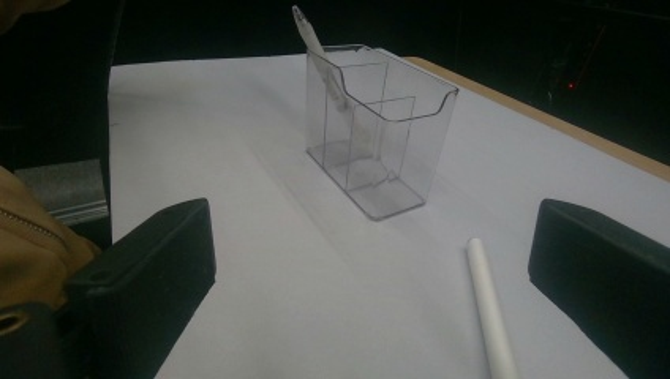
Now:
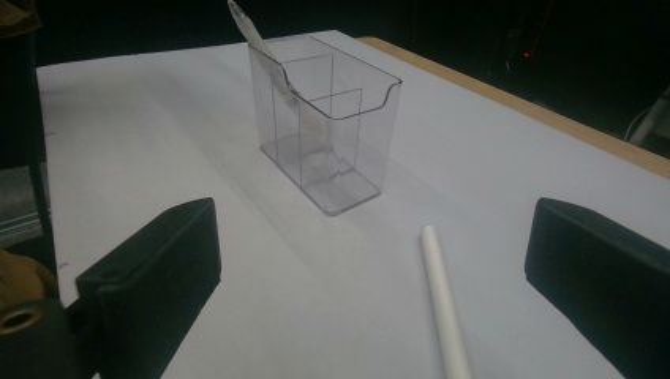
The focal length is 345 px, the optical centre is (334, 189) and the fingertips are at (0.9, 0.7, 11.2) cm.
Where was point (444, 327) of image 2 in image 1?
[492, 341]
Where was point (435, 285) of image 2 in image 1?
[482, 297]
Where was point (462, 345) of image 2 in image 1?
[512, 361]
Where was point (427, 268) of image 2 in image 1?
[473, 280]
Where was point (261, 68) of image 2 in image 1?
[317, 74]
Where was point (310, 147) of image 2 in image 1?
[357, 154]
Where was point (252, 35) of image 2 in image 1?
[311, 40]
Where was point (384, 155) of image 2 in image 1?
[430, 166]
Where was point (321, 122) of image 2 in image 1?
[370, 129]
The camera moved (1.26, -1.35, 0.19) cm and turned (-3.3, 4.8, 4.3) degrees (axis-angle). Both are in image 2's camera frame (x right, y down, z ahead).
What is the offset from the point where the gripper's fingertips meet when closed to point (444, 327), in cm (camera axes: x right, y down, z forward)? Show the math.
Match in image 1: (492, 341)
Lens distortion: small
Corrected for the turn = (492, 341) rotated by (3.3, -4.8, -4.3) degrees = (465, 303)
Parallax in y = 303 - 327 = -24 px
Pixels from centre = 303 - 189 = 114 px
Depth = (focal length · move down - pixels from centre · move ahead) / parallax = (345 · (-1.35) - 114 · 0.19) / (-24) = (-465.75 - 21.66) / (-24) = -487.41 / (-24) = 20.3 cm
Right of the camera = (x - centre x) · depth / focal length = (444 - 334) · 20.3 / 345 = 6.5 cm
Down from the camera = (y - centre y) · depth / focal length = (327 - 189) · 20.3 / 345 = 8.1 cm
Offset = (right, down, depth) - fingertips = (6.5, 8.1, 20.3) - (0.9, 0.7, 11.2) = (5.6, 7.4, 9.1) cm
Is that point where the fingertips would close? no
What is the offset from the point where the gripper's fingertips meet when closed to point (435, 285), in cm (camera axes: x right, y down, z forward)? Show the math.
Match in image 1: (482, 297)
Lens distortion: small
Corrected for the turn = (482, 297) rotated by (3.3, -4.8, -4.3) degrees = (453, 263)
Parallax in y = 263 - 285 = -22 px
Pixels from centre = 263 - 189 = 74 px
Depth = (focal length · move down - pixels from centre · move ahead) / parallax = (345 · (-1.35) - 74 · 0.19) / (-22) = (-465.75 - 14.06) / (-22) = -479.81 / (-22) = 21.8 cm
Right of the camera = (x - centre x) · depth / focal length = (435 - 334) · 21.8 / 345 = 6.4 cm
Down from the camera = (y - centre y) · depth / focal length = (285 - 189) · 21.8 / 345 = 6.1 cm
Offset = (right, down, depth) - fingertips = (6.4, 6.1, 21.8) - (0.9, 0.7, 11.2) = (5.5, 5.4, 10.6) cm
Is that point where the fingertips would close? no
